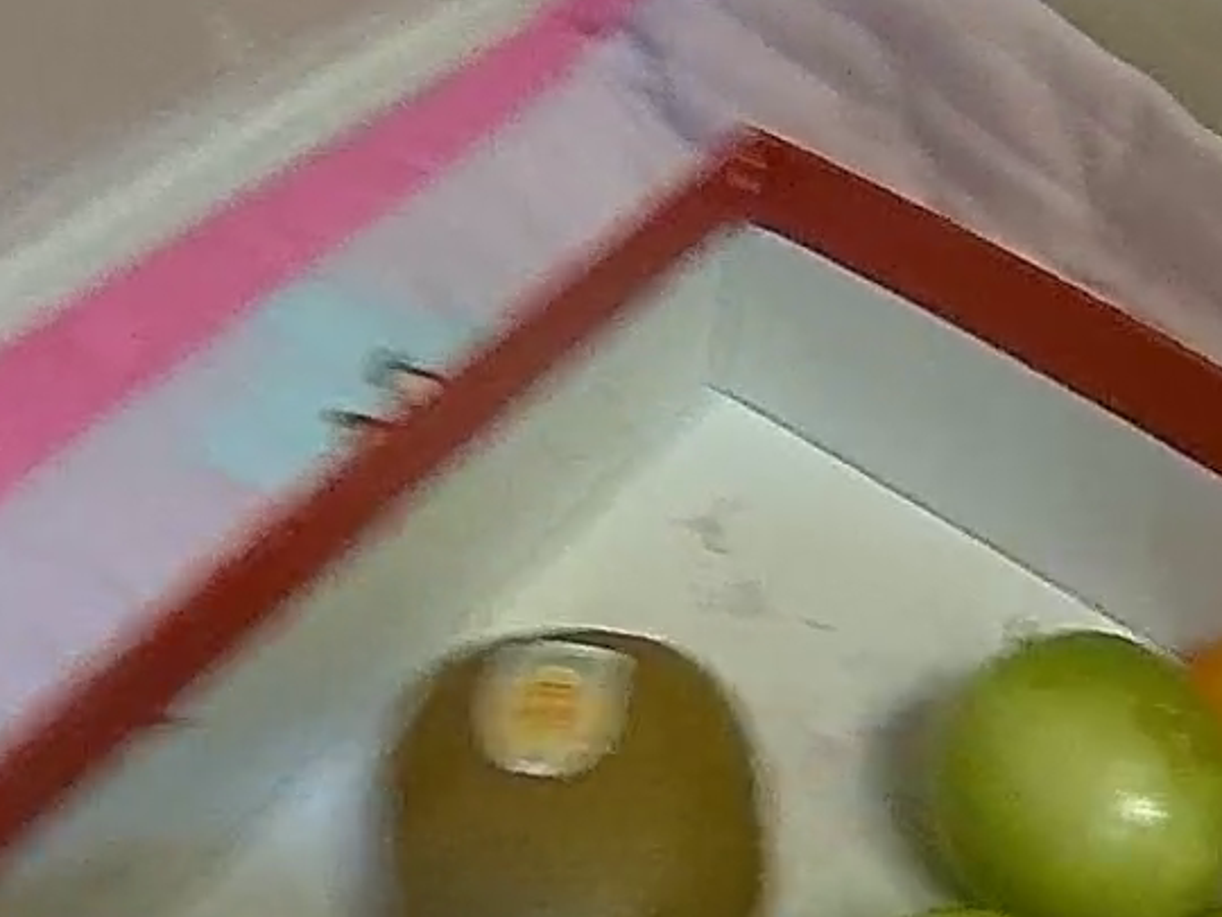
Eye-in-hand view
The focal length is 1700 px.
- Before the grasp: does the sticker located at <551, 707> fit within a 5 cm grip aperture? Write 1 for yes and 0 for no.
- 1
